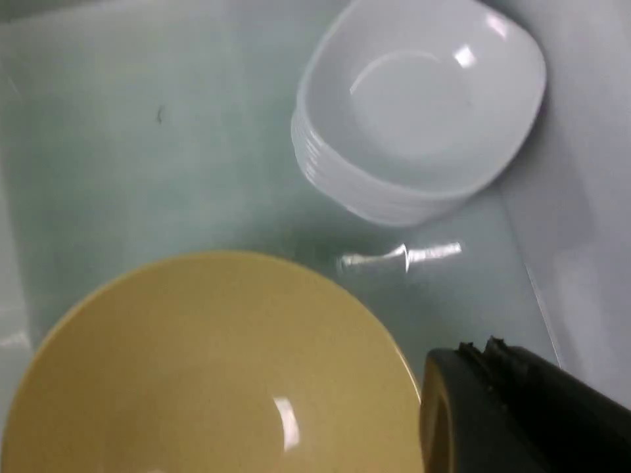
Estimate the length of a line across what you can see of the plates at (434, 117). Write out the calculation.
Physical span ≈ 12.4 cm
Edge pixels: (318, 45), (508, 164)
Span in the image = √((508 - 318)² + (164 - 45)²) = 224 px
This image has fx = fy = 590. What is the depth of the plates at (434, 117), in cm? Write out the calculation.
Distance = focal length · physical span / span in the image = 590 · 12.4 / 224 = 32.7 cm
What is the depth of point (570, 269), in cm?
36.2
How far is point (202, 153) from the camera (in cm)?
42.4
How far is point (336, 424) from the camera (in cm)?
34.5
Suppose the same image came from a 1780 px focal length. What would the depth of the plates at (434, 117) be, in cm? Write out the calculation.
Distance = focal length · physical span / span in the image = 1780 · 12.4 / 224 = 98.5 cm
